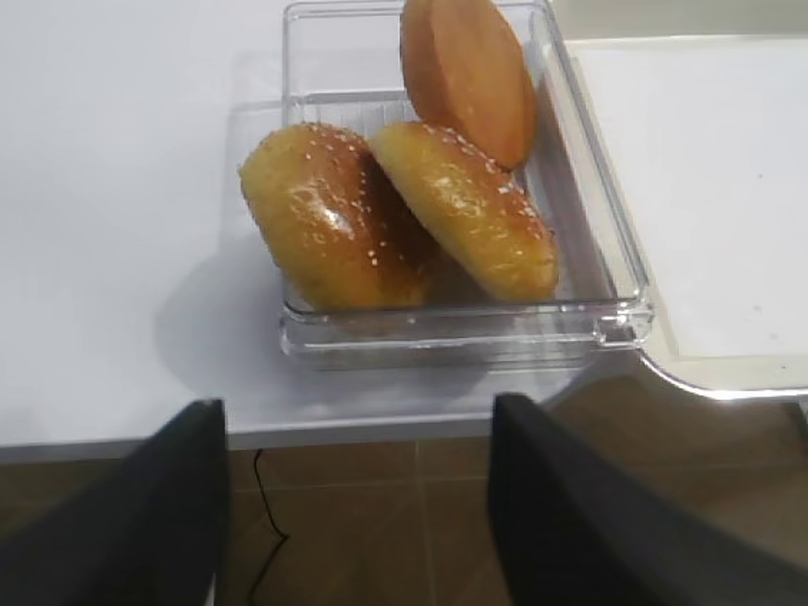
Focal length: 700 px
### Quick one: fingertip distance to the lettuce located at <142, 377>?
I can't spot any lettuce.

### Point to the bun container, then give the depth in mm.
<308, 310>, 263 mm

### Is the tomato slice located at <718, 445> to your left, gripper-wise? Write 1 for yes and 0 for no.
I don't see a tomato slice.

